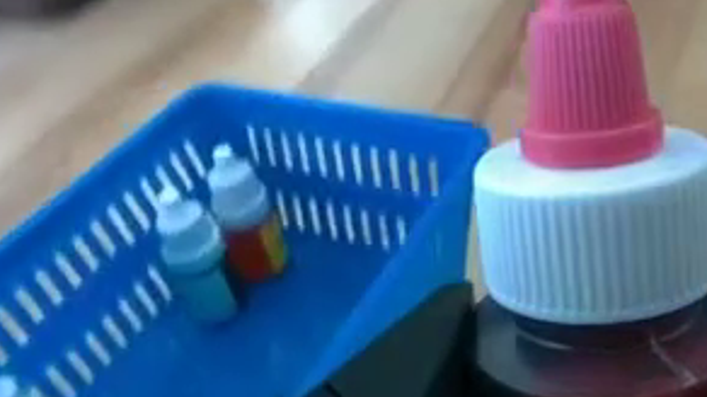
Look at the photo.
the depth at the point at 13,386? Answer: 21.5 centimeters
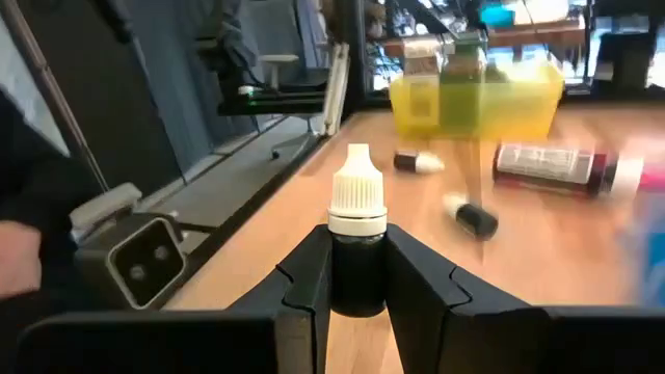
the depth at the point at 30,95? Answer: 161.7 centimeters
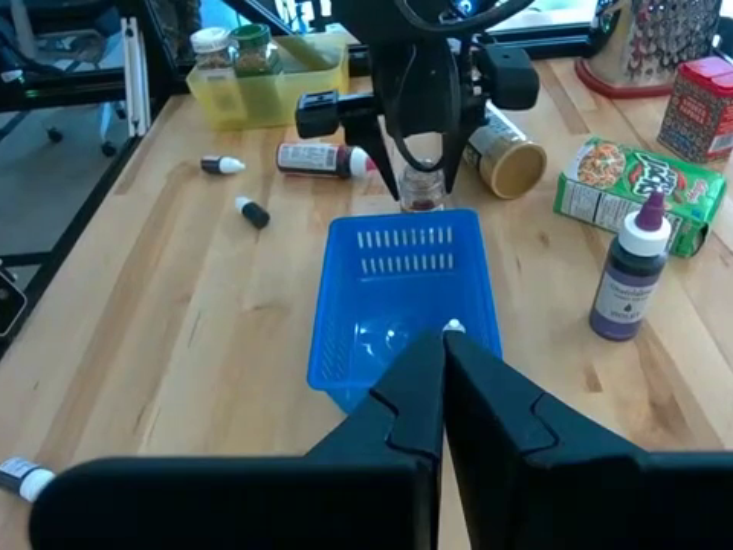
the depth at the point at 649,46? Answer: 54.7 centimeters
